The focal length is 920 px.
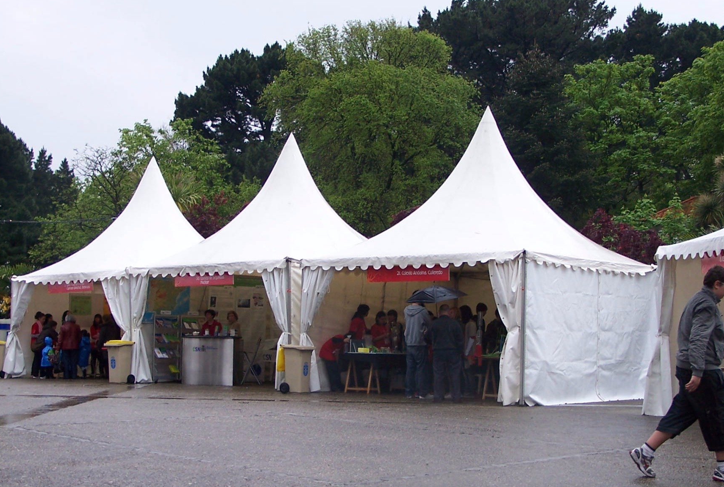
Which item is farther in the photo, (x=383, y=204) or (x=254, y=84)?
(x=254, y=84)

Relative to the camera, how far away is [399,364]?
55.6 ft

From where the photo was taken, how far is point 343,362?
58.3 ft

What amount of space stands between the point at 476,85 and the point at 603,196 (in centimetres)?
1302

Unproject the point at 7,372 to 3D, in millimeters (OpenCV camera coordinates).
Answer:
(-8388, 3047, 21707)

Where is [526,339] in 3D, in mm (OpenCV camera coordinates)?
(2673, 1556, 14820)

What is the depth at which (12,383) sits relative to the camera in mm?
19730

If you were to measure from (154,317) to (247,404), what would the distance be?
21.6 feet

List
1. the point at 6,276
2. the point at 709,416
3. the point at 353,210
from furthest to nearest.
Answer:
1. the point at 353,210
2. the point at 6,276
3. the point at 709,416

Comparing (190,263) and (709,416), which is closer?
(709,416)

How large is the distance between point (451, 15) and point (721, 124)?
25504 mm

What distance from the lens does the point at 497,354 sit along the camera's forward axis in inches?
641

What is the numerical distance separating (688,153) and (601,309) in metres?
22.7

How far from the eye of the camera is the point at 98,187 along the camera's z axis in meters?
45.0

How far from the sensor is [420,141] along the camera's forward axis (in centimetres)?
4331

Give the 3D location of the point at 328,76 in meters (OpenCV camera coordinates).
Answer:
(-1.73, -8.56, 47.11)

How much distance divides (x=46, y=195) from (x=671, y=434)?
60453 mm

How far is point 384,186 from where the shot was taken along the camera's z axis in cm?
4365

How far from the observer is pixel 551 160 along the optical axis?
39.0 metres

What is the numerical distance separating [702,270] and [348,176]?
3179cm

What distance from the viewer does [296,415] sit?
12681 mm

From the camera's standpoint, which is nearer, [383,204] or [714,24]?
[383,204]

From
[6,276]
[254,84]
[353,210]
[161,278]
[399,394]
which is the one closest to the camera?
[399,394]
